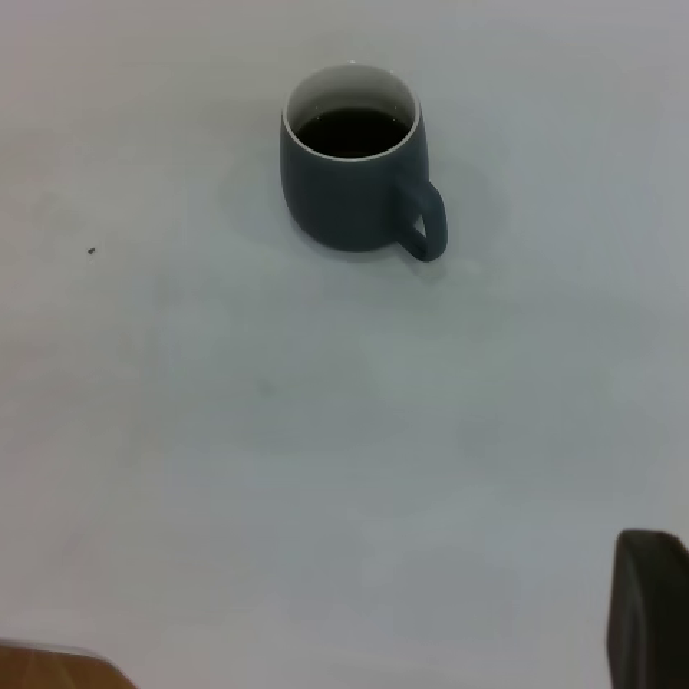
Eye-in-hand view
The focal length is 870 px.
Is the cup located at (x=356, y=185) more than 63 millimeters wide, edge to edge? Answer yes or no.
yes
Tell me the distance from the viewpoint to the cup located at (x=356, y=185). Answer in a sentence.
Measured from the camera, the cup located at (x=356, y=185) is 50.5 centimeters away.
